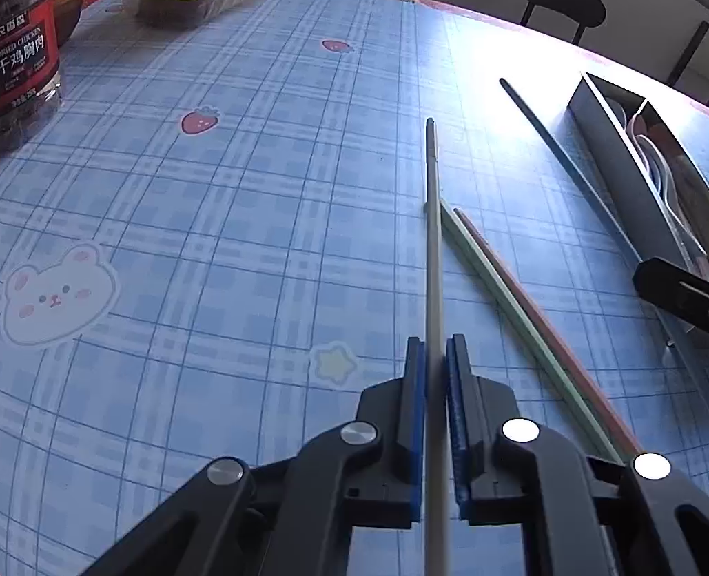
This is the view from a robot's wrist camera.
farther from camera (the spot at pixel column 467, row 194 vs the spot at pixel column 115, row 306) = the spot at pixel column 467, row 194
camera-to-black stool seen at column 561, row 0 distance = 832 mm
closest between the spot at pixel column 612, row 227 and the green chopstick seen at column 515, row 315 = the green chopstick seen at column 515, row 315
how much farther the spot at pixel column 344, row 25 is than the spot at pixel column 186, row 209 = 160 mm
the spot at pixel column 149, row 456 range from camera = 137 mm
